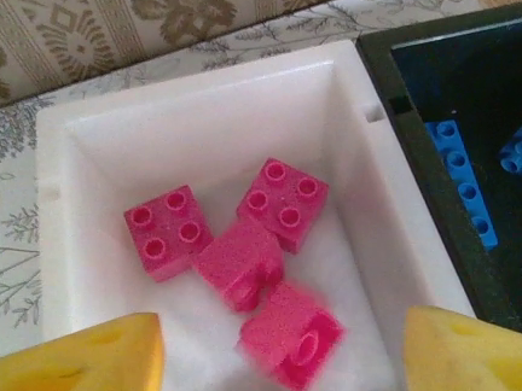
For alignment with the black tray at [406, 130], how much vertical motion in the tool frame does the gripper need? Reply in plain English.
Seen from the wrist camera, the black tray at [406, 130] sits off the gripper axis vertically, at 1.1 centimetres up.

Tell me the sideways distance I'd have to cover to line up with the black tray at [406, 130]. Reply in plain English.
The TCP must translate sideways to align with the black tray at [406, 130], by 4.3 centimetres to the right.

Along the direction of approach, how far does the black tray at [406, 130] lie ahead of the tips? Reply in plain English.
Projected onto the approach axis, the distance from the fingertips to the black tray at [406, 130] comes to 8.0 centimetres.

